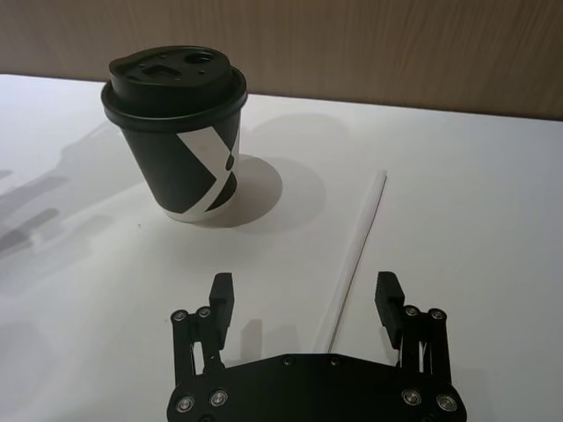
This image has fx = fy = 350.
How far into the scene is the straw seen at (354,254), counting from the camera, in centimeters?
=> ~23.1 cm
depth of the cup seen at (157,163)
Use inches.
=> ~8.0 in
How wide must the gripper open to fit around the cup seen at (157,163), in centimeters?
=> ~7.9 cm
